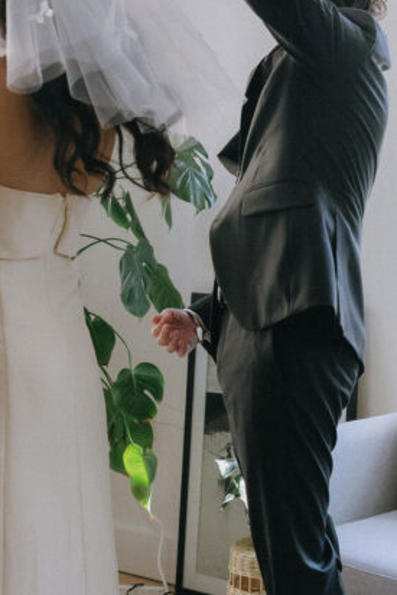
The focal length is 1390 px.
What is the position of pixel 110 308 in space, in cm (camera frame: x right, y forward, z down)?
(-28, 442, 3)

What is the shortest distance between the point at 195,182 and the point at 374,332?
0.63m

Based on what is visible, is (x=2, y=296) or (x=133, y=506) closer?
(x=2, y=296)

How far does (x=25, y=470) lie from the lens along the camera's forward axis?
2102 mm

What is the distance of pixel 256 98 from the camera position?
254cm

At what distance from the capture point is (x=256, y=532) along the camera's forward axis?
94.0 inches

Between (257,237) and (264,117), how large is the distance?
222mm

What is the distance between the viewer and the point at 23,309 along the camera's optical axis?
2.11m

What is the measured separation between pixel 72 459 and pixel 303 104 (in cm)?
70

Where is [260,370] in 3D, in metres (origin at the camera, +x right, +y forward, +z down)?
(0.10, 2.32, 0.12)

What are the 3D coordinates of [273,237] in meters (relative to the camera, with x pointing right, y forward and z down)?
(0.12, 2.31, -0.10)

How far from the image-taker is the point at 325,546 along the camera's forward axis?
7.88ft

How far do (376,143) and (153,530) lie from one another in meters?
2.18

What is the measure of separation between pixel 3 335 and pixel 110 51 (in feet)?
1.50

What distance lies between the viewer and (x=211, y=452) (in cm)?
403

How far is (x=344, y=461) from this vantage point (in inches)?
125

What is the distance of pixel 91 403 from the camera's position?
2.20 m

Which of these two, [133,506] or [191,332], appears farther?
[133,506]

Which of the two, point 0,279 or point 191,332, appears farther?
point 191,332

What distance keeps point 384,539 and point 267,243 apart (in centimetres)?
100

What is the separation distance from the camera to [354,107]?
91.2 inches

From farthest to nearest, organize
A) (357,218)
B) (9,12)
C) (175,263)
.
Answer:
(175,263), (357,218), (9,12)

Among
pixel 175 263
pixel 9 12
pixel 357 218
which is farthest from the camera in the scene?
pixel 175 263
